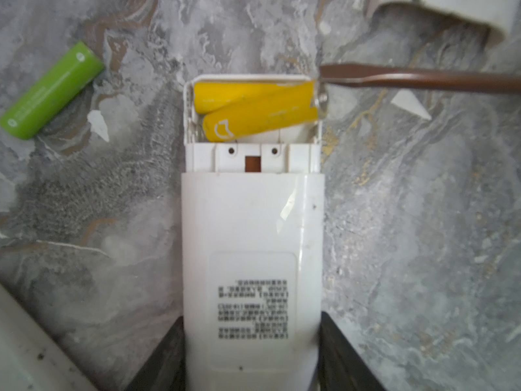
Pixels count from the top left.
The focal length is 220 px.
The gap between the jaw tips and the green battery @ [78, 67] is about 11.7cm.
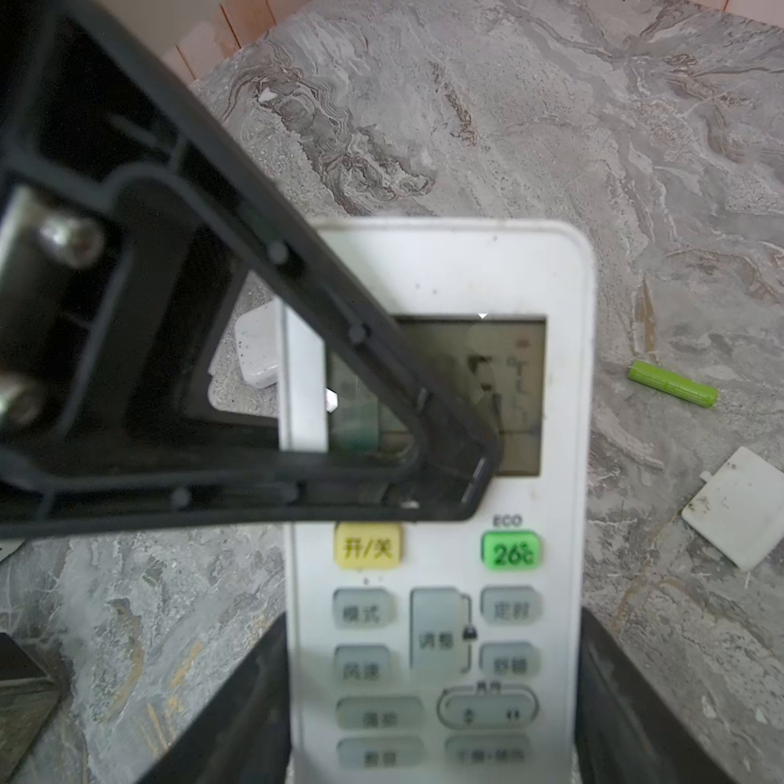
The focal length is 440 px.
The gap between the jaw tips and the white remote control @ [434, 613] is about 1.8cm.
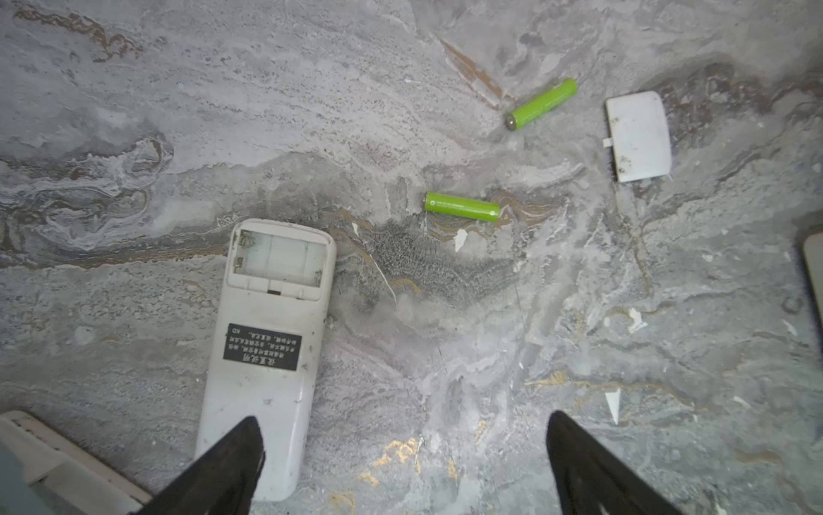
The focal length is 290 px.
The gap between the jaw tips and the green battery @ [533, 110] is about 17.1cm.
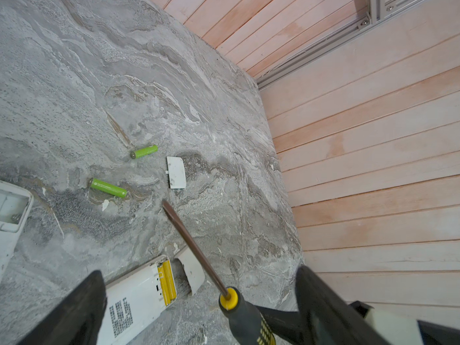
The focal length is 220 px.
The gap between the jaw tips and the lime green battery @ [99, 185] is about 18.9cm.
